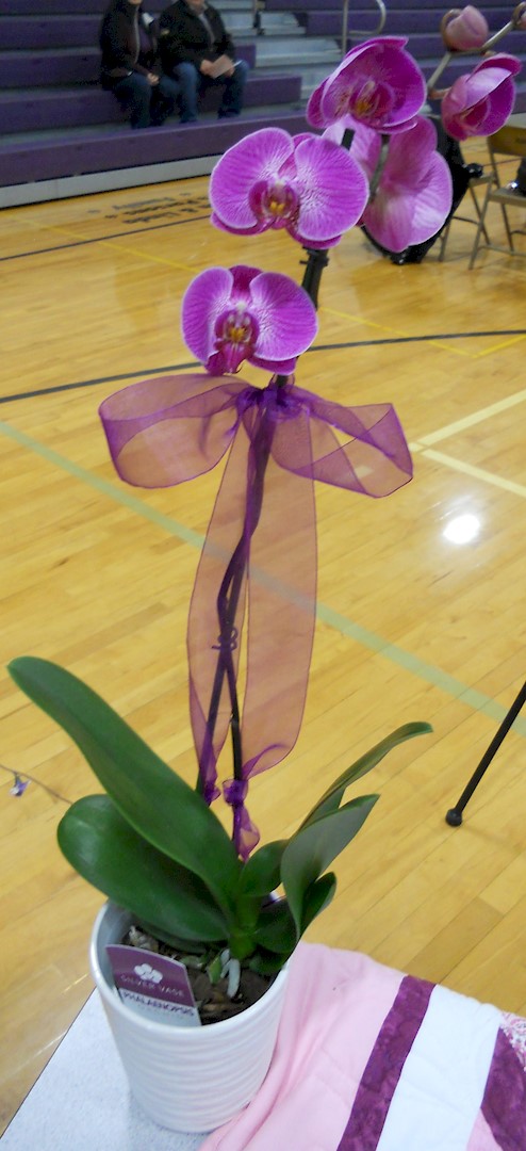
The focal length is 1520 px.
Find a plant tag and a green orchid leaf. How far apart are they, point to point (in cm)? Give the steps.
Plant tag: pixel (153, 986), depth ≈ 106.2 cm
Green orchid leaf: pixel (135, 776), depth ≈ 101.5 cm
Offset in the image plane ≈ 15.3 cm
Depth offset = 106.2 - 101.5 = 4.7 cm
Straight-line distance = √(offset in the image plane² + depth offset²) = √(15.3² + 4.7²) = 16.0 cm
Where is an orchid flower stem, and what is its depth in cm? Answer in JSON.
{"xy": [239, 561], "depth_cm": 97.7}
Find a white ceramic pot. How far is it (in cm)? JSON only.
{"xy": [186, 1052], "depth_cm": 106.9}
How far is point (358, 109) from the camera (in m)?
0.87
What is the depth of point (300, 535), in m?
0.99
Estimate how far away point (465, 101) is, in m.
0.89
